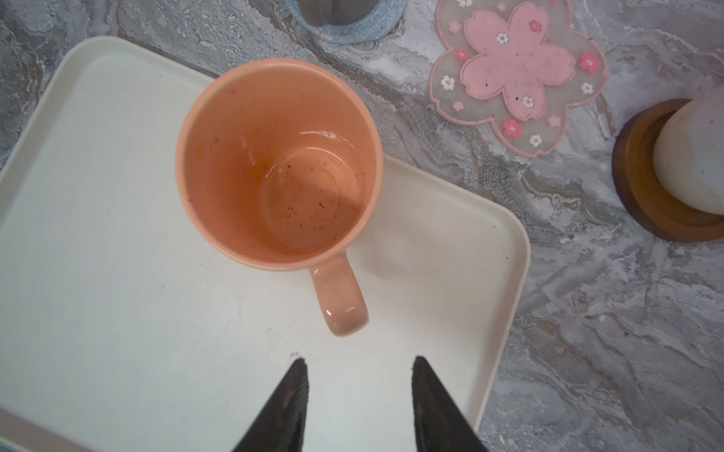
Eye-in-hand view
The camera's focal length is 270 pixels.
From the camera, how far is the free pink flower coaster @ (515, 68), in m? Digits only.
0.23

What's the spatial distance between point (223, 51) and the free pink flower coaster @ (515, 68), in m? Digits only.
0.25

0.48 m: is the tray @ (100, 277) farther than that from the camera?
no

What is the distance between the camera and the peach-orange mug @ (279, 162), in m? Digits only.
0.19

